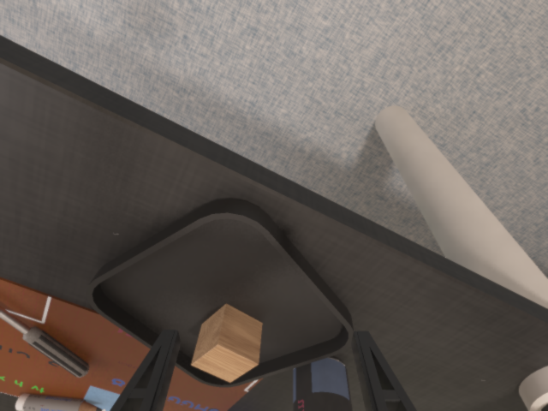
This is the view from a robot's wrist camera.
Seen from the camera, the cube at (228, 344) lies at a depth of 24.7 cm.
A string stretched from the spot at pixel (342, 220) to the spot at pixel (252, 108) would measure 74.6 cm.
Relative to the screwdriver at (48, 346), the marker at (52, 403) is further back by 6.8 cm.
